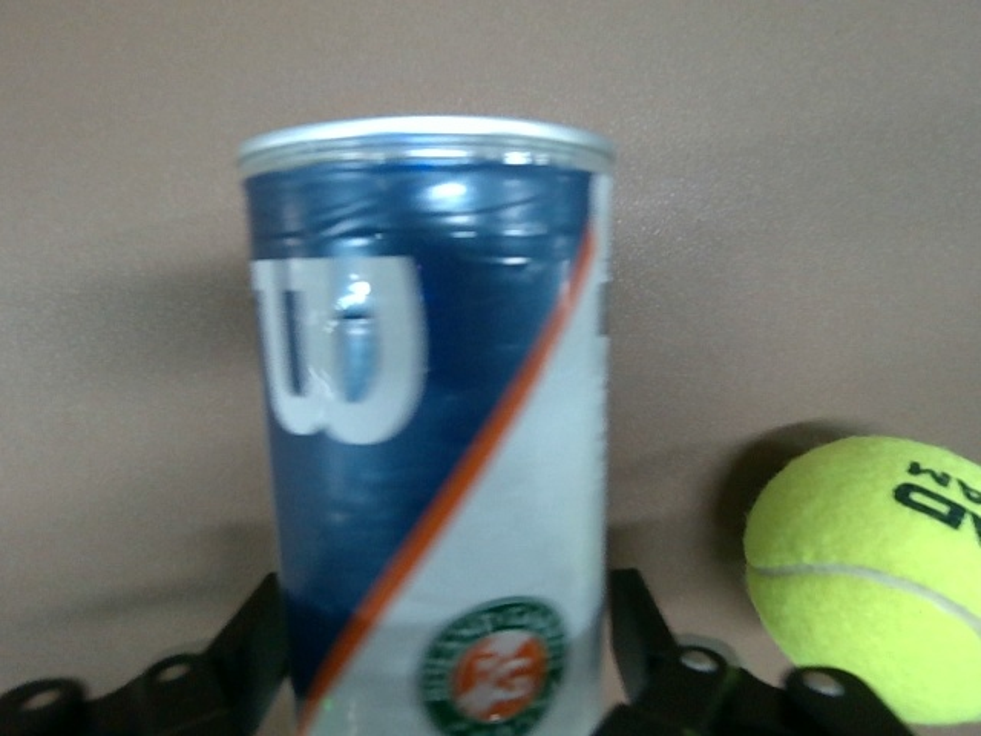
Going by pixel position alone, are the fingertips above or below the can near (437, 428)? Below
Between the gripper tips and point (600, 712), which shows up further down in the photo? Point (600, 712)
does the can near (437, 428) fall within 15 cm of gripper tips Yes
